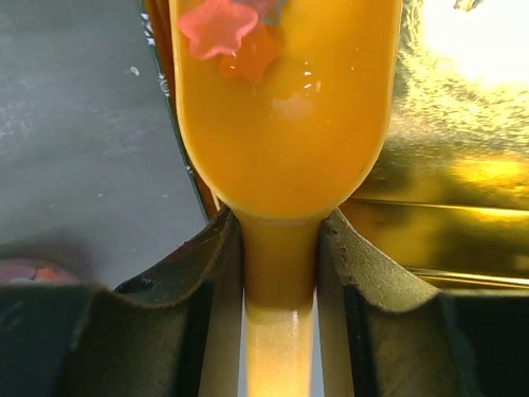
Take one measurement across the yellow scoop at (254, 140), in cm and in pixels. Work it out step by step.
Real size ≈ 4.9 cm
Edge pixels: (183, 138), (381, 144)
Apparent size = √((381 - 183)² + (144 - 138)²) = 198 px
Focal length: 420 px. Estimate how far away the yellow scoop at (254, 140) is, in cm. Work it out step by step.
Distance = focal length × real size / apparent size = 420 × 4.9 / 198 = 10.4 cm
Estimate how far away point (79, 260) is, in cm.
19.6
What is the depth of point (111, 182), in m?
0.18
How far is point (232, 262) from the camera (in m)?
0.10
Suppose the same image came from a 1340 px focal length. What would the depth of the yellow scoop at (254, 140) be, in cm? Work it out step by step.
Distance = focal length × real size / apparent size = 1340 × 4.9 / 198 = 33.2 cm
